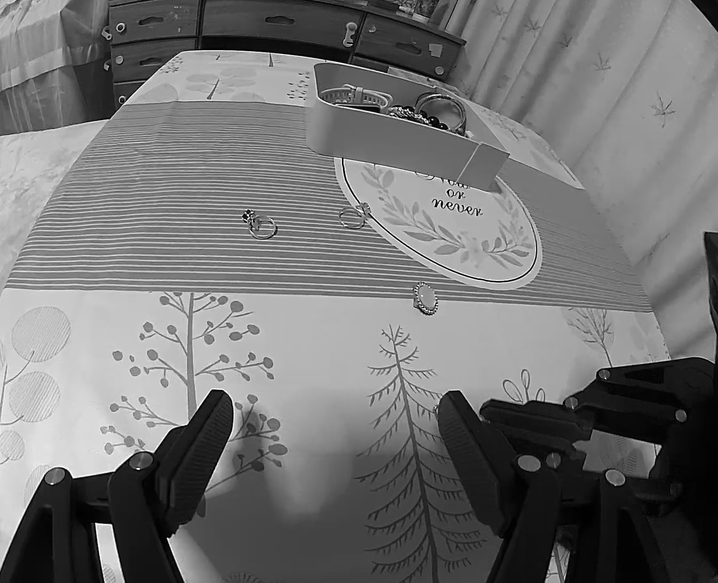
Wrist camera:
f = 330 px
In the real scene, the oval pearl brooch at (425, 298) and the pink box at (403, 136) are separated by 14 cm, point to point.
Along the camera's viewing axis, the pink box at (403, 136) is 24 cm out.
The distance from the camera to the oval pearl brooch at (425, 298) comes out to 19 cm.
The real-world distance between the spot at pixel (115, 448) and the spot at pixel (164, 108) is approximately 30 cm.
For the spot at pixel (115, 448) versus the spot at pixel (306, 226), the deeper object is the spot at pixel (306, 226).
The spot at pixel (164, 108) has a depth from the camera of 24 cm.
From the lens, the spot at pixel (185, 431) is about 8 cm away.
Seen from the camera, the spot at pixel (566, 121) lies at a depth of 56 cm.
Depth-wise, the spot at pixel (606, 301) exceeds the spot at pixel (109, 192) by 11 cm.
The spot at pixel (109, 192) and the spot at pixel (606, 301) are 46 cm apart.
